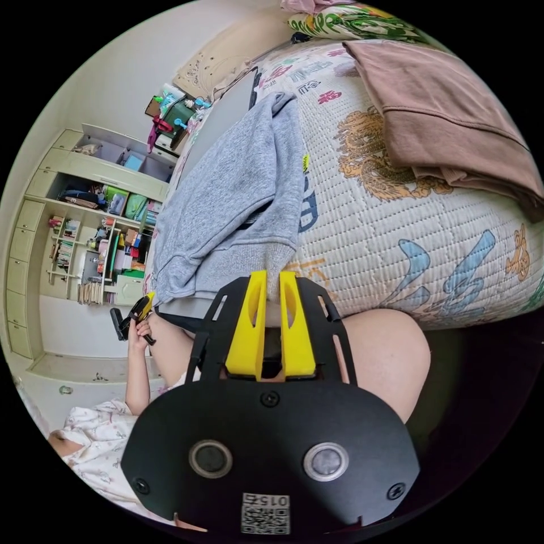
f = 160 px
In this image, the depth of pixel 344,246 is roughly seventeen centimetres.
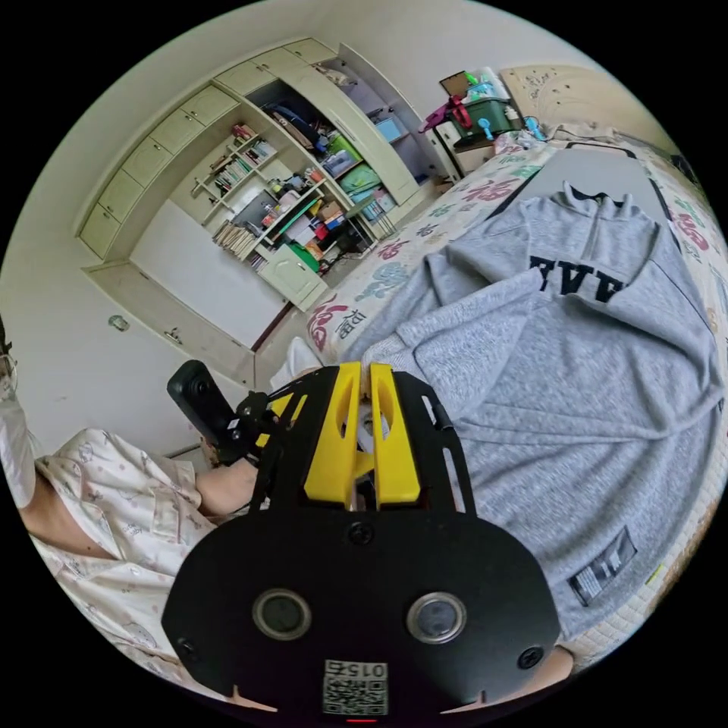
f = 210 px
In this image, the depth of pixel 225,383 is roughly two hundred fifteen centimetres.
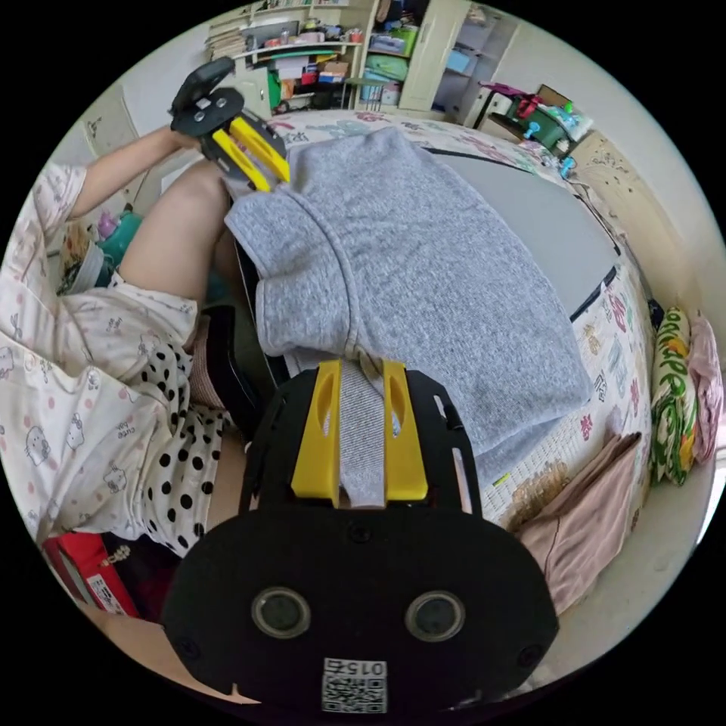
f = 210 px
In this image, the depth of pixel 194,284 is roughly thirty-three centimetres.
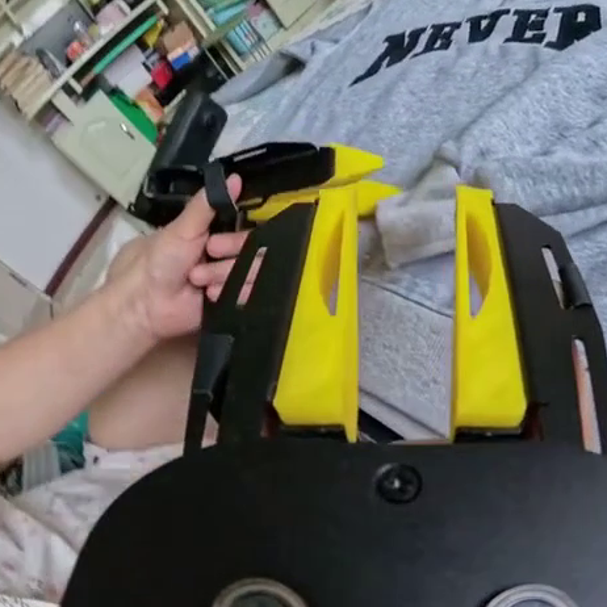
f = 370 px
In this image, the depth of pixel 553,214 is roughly twenty-one centimetres.
